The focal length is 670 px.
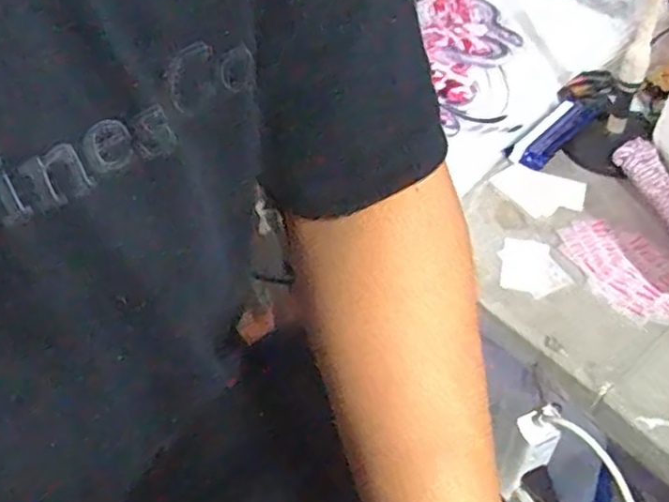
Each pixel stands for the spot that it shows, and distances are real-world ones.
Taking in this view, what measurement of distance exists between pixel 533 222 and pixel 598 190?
0.09 m

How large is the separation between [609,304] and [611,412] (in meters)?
0.10

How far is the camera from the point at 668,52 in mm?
849

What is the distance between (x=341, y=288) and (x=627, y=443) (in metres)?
0.36

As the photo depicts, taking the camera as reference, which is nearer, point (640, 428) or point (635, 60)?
point (640, 428)

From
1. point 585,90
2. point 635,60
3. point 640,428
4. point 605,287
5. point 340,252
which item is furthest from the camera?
point 585,90

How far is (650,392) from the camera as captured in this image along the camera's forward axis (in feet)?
1.71

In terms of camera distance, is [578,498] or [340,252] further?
[578,498]

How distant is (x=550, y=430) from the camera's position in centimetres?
59.5

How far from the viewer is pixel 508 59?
849 millimetres

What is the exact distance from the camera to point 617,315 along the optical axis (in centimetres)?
57.5

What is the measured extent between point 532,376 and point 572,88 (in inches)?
15.83

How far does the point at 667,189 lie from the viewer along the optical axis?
2.099ft

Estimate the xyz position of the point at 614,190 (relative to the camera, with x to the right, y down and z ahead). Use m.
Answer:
(0.293, -0.064, 0.682)

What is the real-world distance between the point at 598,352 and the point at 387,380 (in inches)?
13.24

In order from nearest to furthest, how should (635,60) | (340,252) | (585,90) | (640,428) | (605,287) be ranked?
1. (340,252)
2. (640,428)
3. (605,287)
4. (635,60)
5. (585,90)

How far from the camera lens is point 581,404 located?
0.55 m

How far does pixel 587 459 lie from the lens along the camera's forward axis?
625 mm

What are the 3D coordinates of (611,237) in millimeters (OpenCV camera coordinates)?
(269, -13, 632)

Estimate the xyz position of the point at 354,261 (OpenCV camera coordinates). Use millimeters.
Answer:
(9, 4, 288)

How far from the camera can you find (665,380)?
1.739 feet

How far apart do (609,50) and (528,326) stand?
0.47 metres
